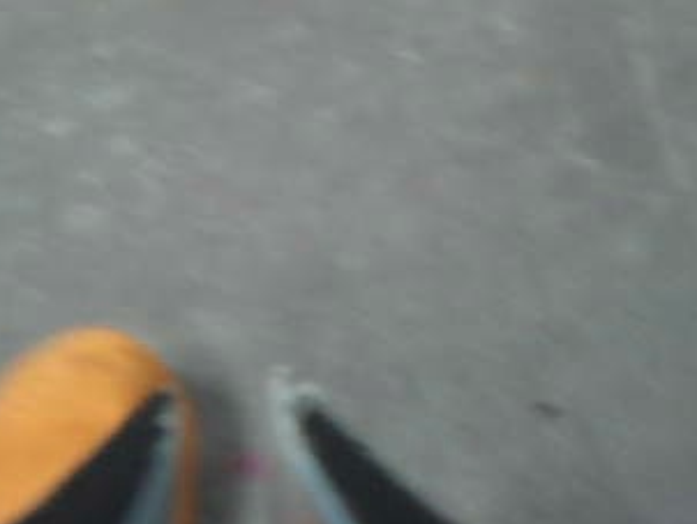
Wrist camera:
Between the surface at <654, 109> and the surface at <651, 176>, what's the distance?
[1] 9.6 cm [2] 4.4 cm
[2] 4.4 cm
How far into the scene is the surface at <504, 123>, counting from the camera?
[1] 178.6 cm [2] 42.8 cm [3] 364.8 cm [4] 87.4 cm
[2] 42.8 cm
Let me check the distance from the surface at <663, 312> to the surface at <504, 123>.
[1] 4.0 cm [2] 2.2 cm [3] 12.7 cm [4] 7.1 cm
[3] 12.7 cm
